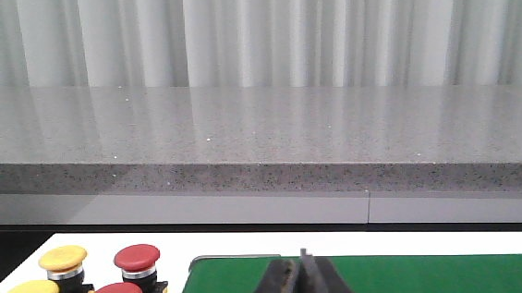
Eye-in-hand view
Question: narrower than 2 cm, the red button at (139, 257)? Yes or no?
Answer: No

Question: What is the depth value of the red button at (139, 257) in centimeters? Digits only.
Answer: 39.0

